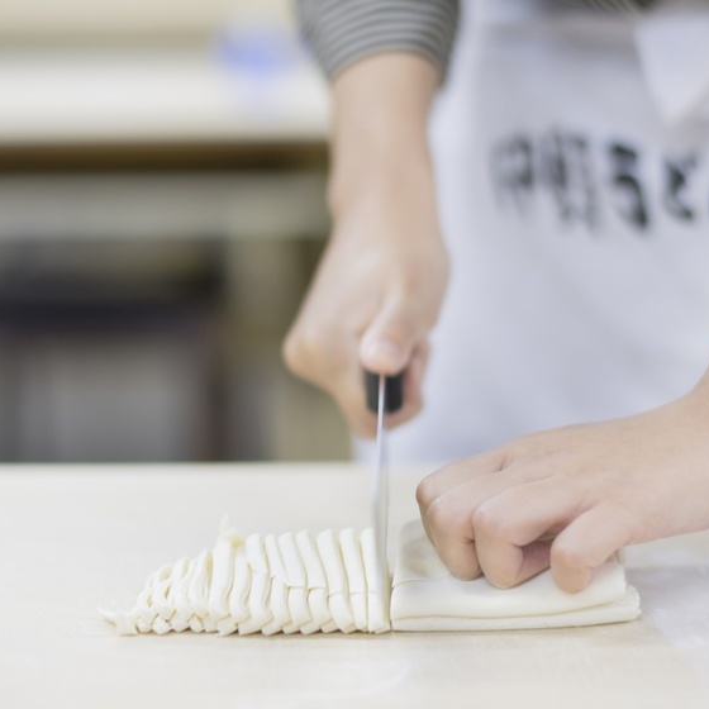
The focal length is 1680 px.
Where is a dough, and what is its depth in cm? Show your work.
Location: (353, 591)
Opposite edges: (106, 610), (634, 599)
Apparent span = √((634 - 106)² + (610 - 599)²) = 528 px
Physical span ≈ 19.2 cm
Depth = focal length × physical span / apparent span = 1680 × 19.2 / 528 = 61.1 cm
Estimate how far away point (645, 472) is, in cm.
62.0
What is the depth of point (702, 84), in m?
0.833
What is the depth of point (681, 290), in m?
0.872
